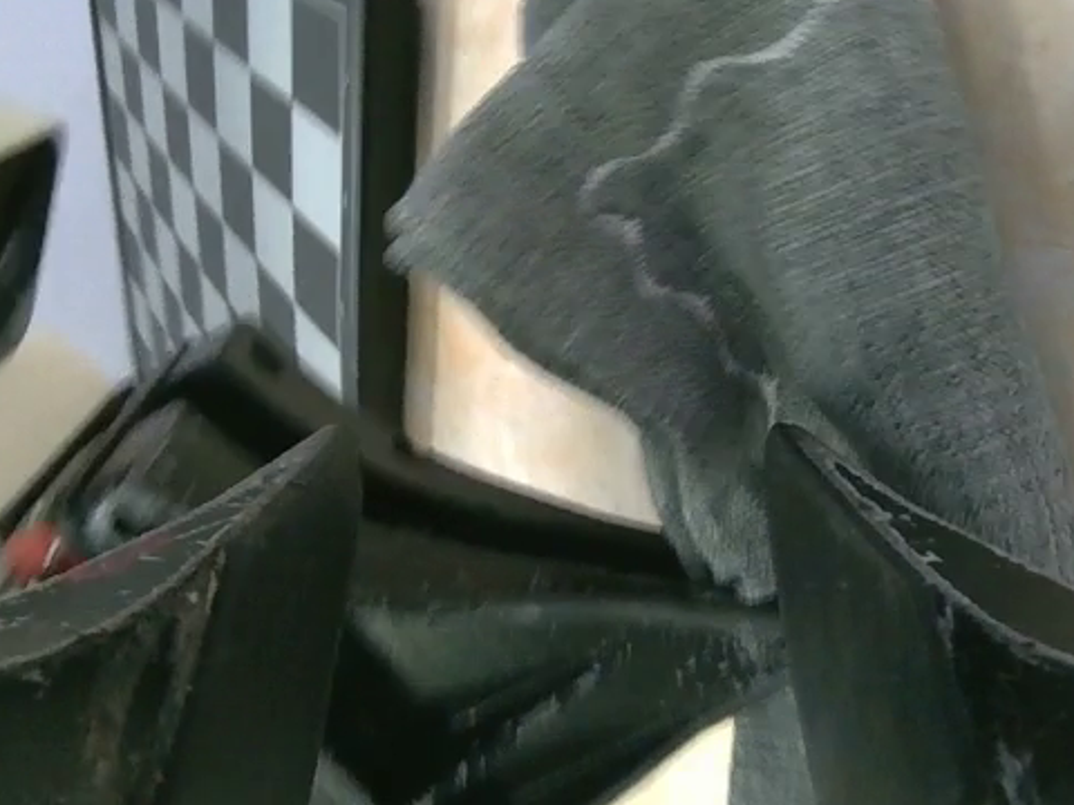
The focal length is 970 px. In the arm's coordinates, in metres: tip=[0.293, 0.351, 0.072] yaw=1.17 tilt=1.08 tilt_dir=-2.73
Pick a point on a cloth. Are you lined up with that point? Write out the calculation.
Cloth: at (696, 211)
Where the gripper would land if lowered vertically: (636, 428)
Error right in the picture: about 0.009 m
Error up in the picture: about 0.036 m
Picture right, in the arm's axes = (cos(yaw), sin(yaw)) = (cos(1.17), sin(1.17)) = (0.390, 0.921)
Picture up, in the arm's axes = (-sin(yaw), cos(yaw)) = (-0.921, 0.390)
Move = error right * picture right + error up * picture up = 0.009 * (0.390, 0.921) + 0.036 * (-0.921, 0.390) = (-0.030, 0.022) m
New position = tip + move = (0.293, 0.351) + (-0.030, 0.022) = (0.263, 0.373) m
Length of the move = sqrt((-0.030)^2 + 0.022^2) = 0.037 m
Lined up (within 0.02 m)? 0.037 >= 0.02, so no
